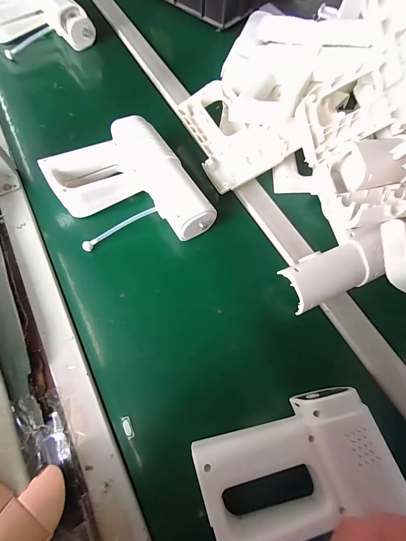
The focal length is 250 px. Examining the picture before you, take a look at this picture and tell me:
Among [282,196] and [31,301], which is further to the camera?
[282,196]

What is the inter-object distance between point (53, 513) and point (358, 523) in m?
0.269

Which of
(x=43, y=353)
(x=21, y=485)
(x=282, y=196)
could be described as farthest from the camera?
(x=282, y=196)

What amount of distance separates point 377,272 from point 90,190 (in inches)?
16.24

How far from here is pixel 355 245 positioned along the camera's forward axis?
342 mm

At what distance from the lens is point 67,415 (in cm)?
26.0

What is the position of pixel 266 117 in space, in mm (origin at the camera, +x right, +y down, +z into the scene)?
(95, -228, 395)

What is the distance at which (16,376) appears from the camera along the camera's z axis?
26.8cm

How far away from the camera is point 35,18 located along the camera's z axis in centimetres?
55.2

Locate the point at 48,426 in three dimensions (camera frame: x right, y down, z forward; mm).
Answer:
(-175, 178, 257)

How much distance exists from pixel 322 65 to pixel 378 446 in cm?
50.3

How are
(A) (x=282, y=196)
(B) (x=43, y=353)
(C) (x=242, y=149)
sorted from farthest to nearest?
1. (A) (x=282, y=196)
2. (C) (x=242, y=149)
3. (B) (x=43, y=353)

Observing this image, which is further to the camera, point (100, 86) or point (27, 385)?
point (100, 86)

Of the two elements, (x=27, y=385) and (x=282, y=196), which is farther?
(x=282, y=196)

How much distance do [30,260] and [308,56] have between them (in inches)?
20.12

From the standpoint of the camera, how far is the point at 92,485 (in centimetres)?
23.5

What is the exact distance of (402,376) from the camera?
0.305 meters

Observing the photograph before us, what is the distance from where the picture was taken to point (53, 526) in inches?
8.33

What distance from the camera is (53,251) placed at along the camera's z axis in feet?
1.147

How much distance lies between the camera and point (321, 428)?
9.08 inches

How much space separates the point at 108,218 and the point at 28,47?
1.588 ft

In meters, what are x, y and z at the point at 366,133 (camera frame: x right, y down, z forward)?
(0.222, -0.185, 0.362)

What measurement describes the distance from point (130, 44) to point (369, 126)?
52.8 centimetres
